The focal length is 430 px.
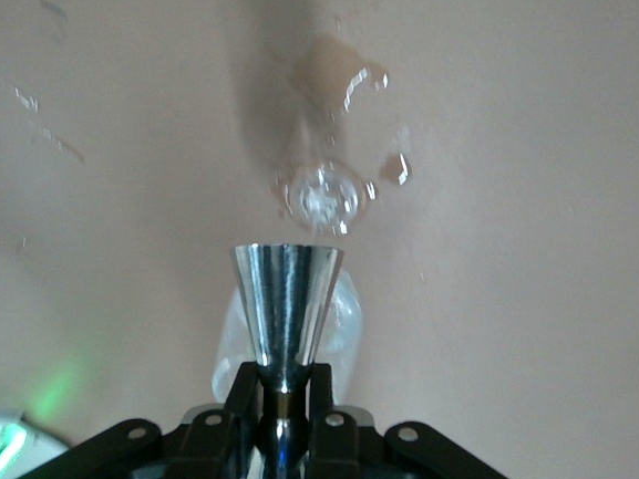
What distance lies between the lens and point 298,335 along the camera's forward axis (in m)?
0.142

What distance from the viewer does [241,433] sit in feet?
0.403

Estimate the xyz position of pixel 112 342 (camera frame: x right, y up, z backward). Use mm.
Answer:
(-259, -129, -529)

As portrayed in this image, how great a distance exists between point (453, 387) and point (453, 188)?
0.254m

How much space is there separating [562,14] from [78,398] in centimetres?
72.4

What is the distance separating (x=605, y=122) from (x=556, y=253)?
0.114 meters

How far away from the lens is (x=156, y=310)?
480 mm

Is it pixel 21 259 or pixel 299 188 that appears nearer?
pixel 299 188

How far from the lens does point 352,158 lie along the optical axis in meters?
0.340

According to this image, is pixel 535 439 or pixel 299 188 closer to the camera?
pixel 299 188

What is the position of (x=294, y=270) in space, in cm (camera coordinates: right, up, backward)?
(-0.8, -1.0, -13.6)

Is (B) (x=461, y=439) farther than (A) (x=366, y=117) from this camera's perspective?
Yes

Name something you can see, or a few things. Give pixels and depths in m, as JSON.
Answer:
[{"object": "jigger", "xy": [287, 298], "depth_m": 0.138}]

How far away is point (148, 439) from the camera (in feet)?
0.351

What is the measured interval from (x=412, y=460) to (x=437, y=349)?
36.8cm

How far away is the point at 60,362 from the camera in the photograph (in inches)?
22.51

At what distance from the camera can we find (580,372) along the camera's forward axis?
1.438 ft

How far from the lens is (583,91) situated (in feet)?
0.946
